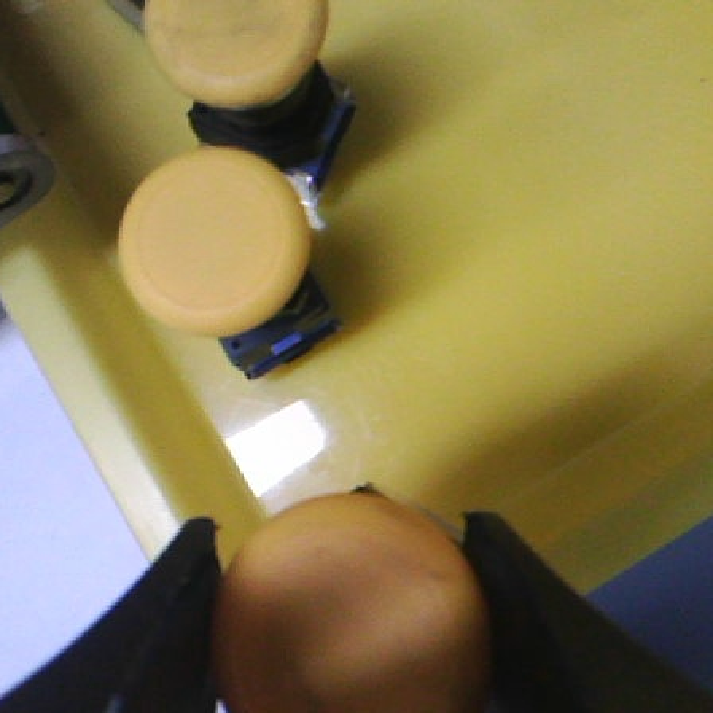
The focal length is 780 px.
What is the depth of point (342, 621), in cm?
9.3
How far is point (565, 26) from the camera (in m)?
0.24
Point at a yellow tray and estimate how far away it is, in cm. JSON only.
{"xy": [583, 263], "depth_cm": 22.8}
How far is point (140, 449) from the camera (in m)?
0.20
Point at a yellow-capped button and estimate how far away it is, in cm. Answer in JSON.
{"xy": [214, 239], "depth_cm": 15.7}
